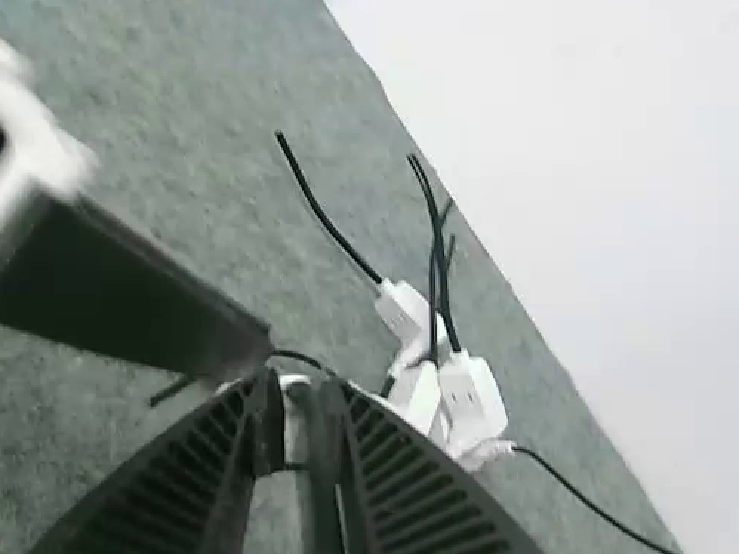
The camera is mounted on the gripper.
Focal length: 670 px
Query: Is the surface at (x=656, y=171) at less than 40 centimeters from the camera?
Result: No.
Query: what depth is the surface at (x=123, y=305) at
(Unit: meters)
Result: Approx. 0.11 meters.
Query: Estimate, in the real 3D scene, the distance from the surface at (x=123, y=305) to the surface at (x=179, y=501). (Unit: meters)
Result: Approx. 0.04 meters.
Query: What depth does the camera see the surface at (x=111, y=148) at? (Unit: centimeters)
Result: Approx. 40 centimeters.
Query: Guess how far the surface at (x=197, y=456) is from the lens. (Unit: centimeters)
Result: Approx. 10 centimeters.
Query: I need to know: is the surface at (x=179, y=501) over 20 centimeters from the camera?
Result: No.
